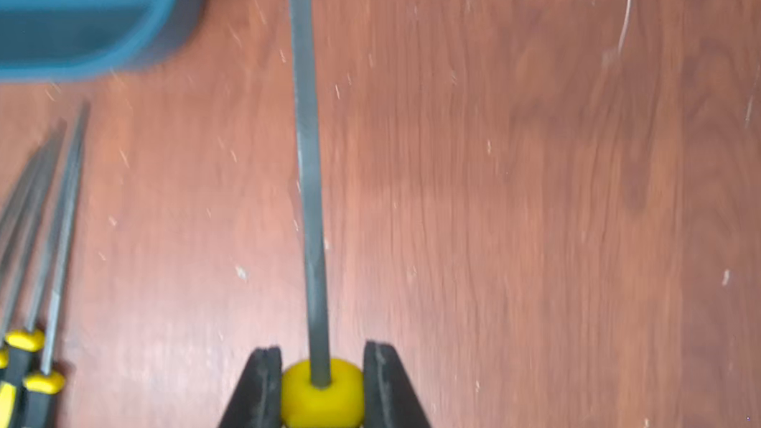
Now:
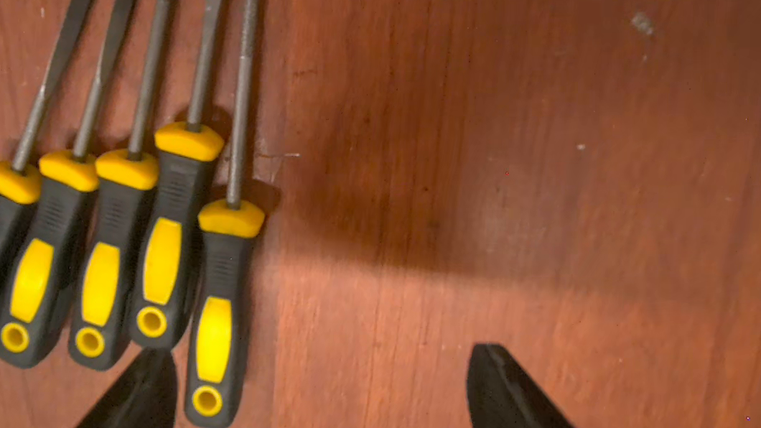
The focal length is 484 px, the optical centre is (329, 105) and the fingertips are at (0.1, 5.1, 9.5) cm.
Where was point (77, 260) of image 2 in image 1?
out of view
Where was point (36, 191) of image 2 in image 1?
out of view
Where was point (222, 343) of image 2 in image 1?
out of view
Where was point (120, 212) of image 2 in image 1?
out of view
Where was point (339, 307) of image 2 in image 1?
out of view
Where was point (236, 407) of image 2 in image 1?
out of view
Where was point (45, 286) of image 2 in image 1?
out of view
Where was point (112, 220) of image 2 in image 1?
out of view
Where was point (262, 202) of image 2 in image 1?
[65, 373]
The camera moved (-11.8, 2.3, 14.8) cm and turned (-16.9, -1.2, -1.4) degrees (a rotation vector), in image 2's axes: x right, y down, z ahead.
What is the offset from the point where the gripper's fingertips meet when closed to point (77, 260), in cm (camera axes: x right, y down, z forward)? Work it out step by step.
Same point in image 1: out of view, so can't triangulate
Depth ~ 14.1 cm
Right of the camera ~ -7.3 cm
Down from the camera ~ 4.2 cm
From the fingertips = (right, down, depth) - fingertips = (-7.3, 4.2, 14.1) - (0.1, 5.1, 9.5) = (-7.4, -0.9, 4.6) cm
Between the fingers? no
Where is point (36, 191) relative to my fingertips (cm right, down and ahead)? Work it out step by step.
Same point in image 1: out of view, so can't triangulate
Depth ~ 13.7 cm
Right of the camera = (x - centre x) * depth / focal length = (36 - 329) * 13.7 / 484 = -8.3 cm
Down from the camera = (y - centre y) * depth / focal length = (191 - 105) * 13.7 / 484 = 2.4 cm
From the fingertips = (right, down, depth) - fingertips = (-8.3, 2.4, 13.7) - (0.1, 5.1, 9.5) = (-8.4, -2.7, 4.2) cm
Between the fingers? no
